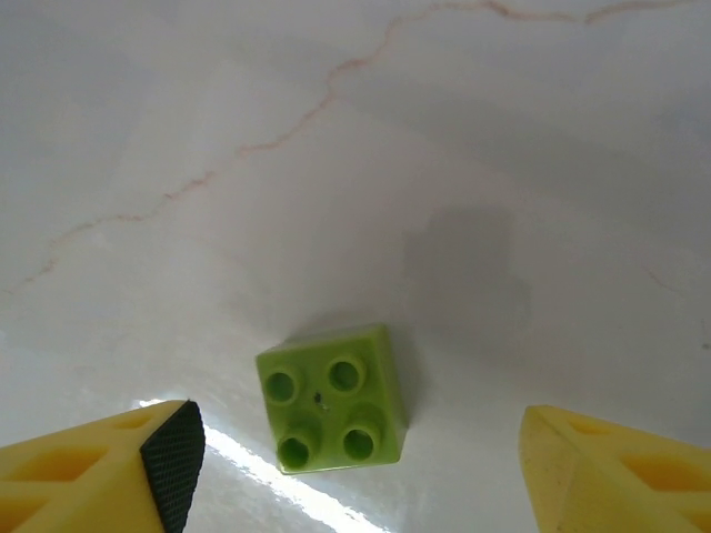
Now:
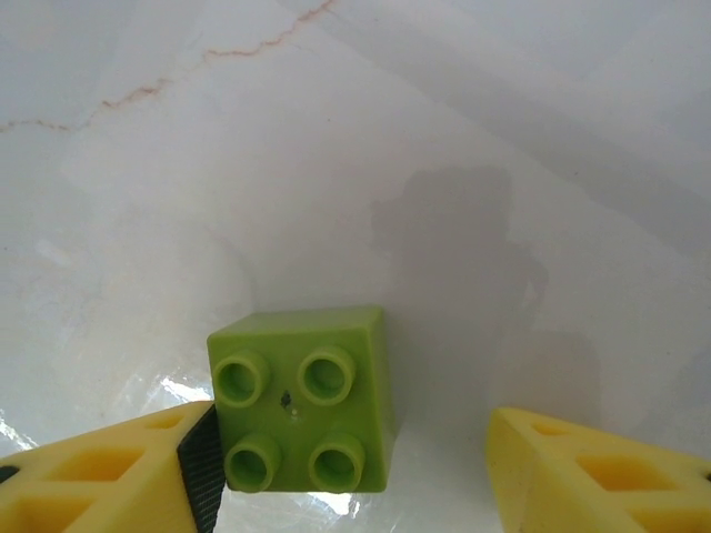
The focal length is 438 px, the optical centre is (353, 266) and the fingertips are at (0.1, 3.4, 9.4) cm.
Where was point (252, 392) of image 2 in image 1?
[292, 393]
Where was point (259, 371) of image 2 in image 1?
[296, 377]
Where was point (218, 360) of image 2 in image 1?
[265, 371]
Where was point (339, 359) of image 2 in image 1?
[353, 361]
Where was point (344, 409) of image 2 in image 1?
[360, 399]
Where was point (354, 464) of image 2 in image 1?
[373, 440]
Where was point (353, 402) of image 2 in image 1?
[367, 393]
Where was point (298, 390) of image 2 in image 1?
[325, 388]
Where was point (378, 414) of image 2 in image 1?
[386, 400]
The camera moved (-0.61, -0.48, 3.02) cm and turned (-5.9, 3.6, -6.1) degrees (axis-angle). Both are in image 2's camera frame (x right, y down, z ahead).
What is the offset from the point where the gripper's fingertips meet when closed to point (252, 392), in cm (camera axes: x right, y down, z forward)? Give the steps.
In image 1: (292, 393)
Lens distortion: small
Without the rotation = (292, 393) rotated by (5.9, -3.6, 6.1) degrees = (255, 338)
Disparity in y = 338 - 392 = -54 px
Pixels from centre = 338 - 266 = 72 px
Depth = (focal length * move down - pixels from centre * move ahead) / disparity = (438 * (-0.48) - 72 * 3.02) / (-54) = (-210.24 - 217.44) / (-54) = -427.68 / (-54) = 7.9 cm
Right of the camera = (x - centre x) * depth / focal length = (252 - 353) * 7.9 / 438 = -1.8 cm
Down from the camera = (y - centre y) * depth / focal length = (392 - 266) * 7.9 / 438 = 2.3 cm
Offset = (right, down, depth) - fingertips = (-1.8, 2.3, 7.9) - (0.1, 3.4, 9.4) = (-1.9, -1.1, -1.5) cm
Between the fingers? maybe
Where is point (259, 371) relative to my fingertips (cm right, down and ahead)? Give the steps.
In image 1: (296, 377)
Lens distortion: small
Without the rotation = (296, 377) rotated by (5.9, -3.6, 6.1) degrees = (260, 323)
Disparity in y = 323 - 371 = -48 px
Pixels from centre = 323 - 266 = 57 px
Depth = (focal length * move down - pixels from centre * move ahead) / disparity = (438 * (-0.48) - 57 * 3.02) / (-48) = (-210.24 - 172.14) / (-48) = -382.38 / (-48) = 8.0 cm
Right of the camera = (x - centre x) * depth / focal length = (259 - 353) * 8.0 / 438 = -1.7 cm
Down from the camera = (y - centre y) * depth / focal length = (371 - 266) * 8.0 / 438 = 1.9 cm
Offset = (right, down, depth) - fingertips = (-1.7, 1.9, 8.0) - (0.1, 3.4, 9.4) = (-1.8, -1.5, -1.4) cm
Between the fingers? no
